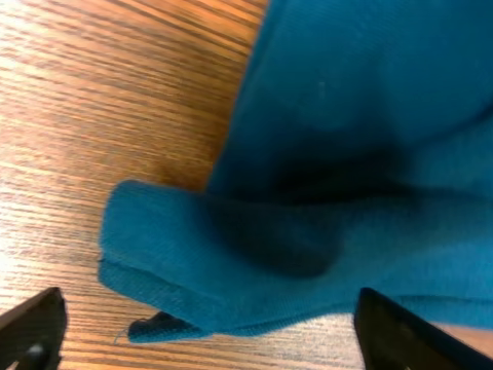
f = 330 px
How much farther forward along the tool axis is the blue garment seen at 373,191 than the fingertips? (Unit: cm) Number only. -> 4.9
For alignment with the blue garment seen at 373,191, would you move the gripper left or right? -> right
